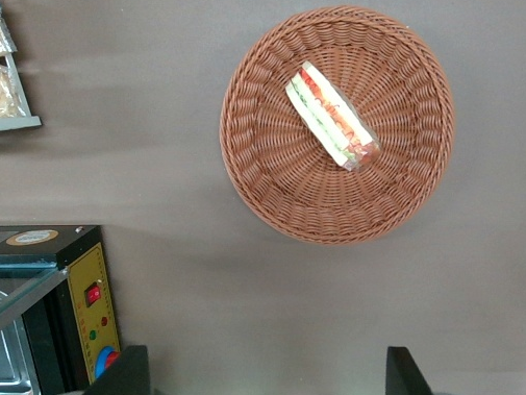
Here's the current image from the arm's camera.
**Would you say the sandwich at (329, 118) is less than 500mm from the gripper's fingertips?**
Yes.

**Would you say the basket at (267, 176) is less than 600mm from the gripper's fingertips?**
Yes.

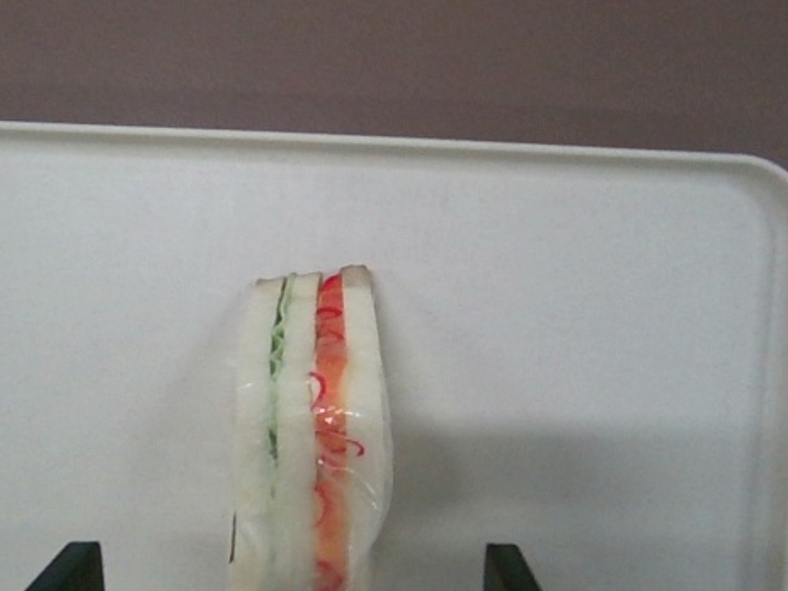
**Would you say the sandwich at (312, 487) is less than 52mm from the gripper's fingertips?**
Yes.

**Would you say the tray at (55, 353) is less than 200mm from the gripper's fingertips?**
Yes.

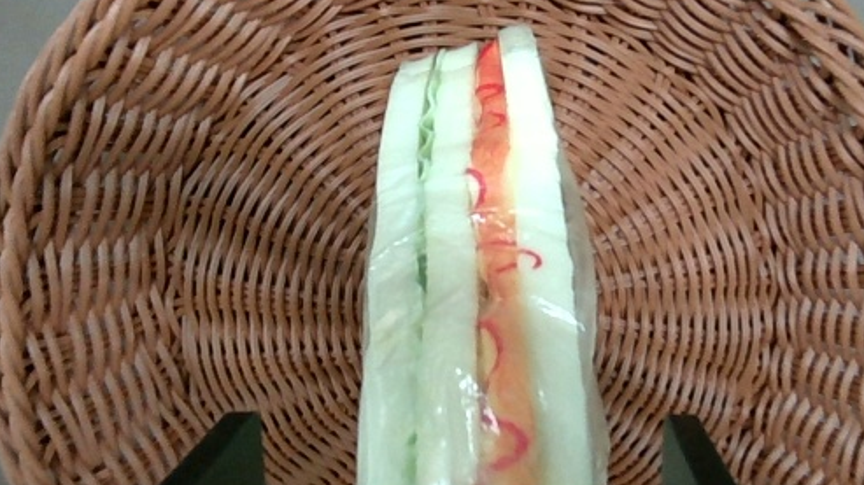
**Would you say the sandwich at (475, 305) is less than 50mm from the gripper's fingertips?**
Yes.

